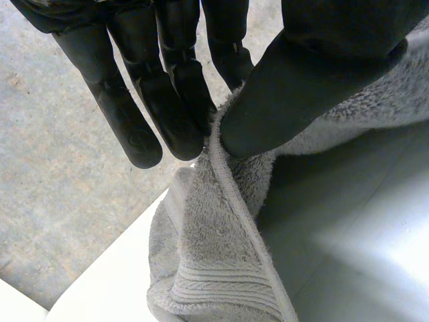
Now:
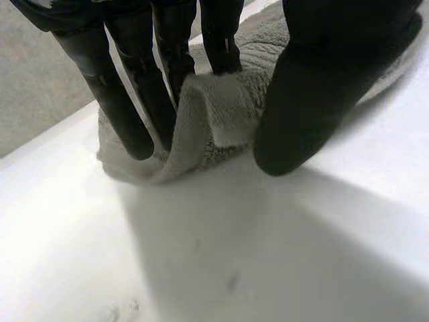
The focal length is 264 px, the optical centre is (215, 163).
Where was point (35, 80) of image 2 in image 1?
[101, 203]
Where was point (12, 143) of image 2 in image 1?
[89, 258]
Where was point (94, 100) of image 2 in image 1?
[149, 207]
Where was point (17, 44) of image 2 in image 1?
[87, 178]
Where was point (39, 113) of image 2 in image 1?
[107, 229]
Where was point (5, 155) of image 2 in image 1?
[84, 270]
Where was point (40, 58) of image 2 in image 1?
[104, 184]
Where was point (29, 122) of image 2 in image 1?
[100, 238]
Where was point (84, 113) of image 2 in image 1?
[143, 222]
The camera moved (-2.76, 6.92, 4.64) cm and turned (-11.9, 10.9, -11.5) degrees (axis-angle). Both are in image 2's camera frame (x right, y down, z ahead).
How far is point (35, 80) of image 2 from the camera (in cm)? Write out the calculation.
Same point in image 1: (101, 203)
Lens distortion: small
With the camera's turn undone = (101, 203) rotated by (11.9, -10.9, 11.5) degrees = (35, 118)
Shift in y = 118 - 80 = 38 px
Pixels from centre = 118 - 163 = -45 px
Depth = (focal length * move down - pixels from centre * move ahead) / shift = (264 * 6.92 - (-45) * 4.64) / 38 = (1826.88 - (-208.8)) / 38 = 2035.68 / 38 = 53.6 cm
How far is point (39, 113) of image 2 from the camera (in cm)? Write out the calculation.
Same point in image 1: (107, 229)
Lens distortion: small
With the camera's turn undone = (107, 229) rotated by (11.9, -10.9, 11.5) degrees = (39, 147)
Shift in y = 147 - 113 = 34 px
Pixels from centre = 147 - 163 = -16 px
Depth = (focal length * move down - pixels from centre * move ahead) / shift = (264 * 6.92 - (-16) * 4.64) / 34 = (1826.88 - (-74.24)) / 34 = 1901.12 / 34 = 55.9 cm
